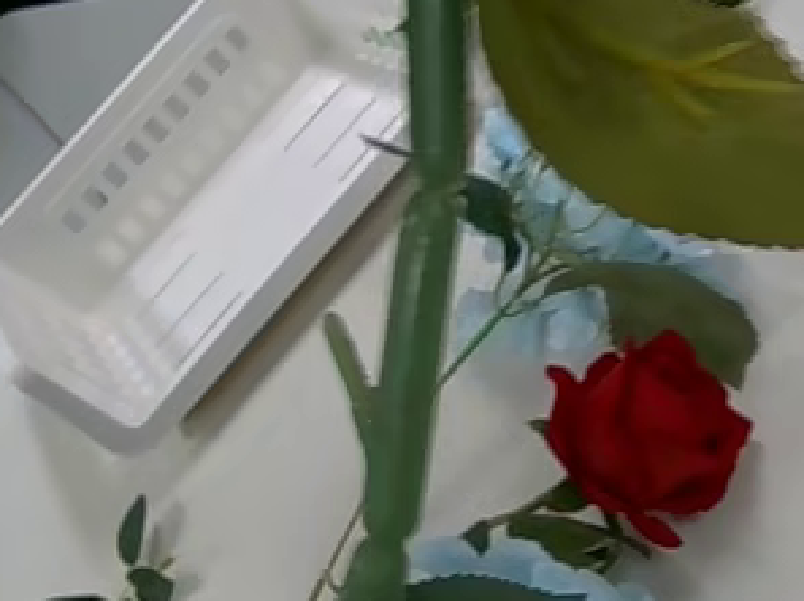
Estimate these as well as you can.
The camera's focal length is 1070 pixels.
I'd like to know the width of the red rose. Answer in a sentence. The span of the red rose from edge to edge is 7.3 centimetres.
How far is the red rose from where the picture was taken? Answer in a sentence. In camera coordinates, the red rose has a depth of 41.5 centimetres.
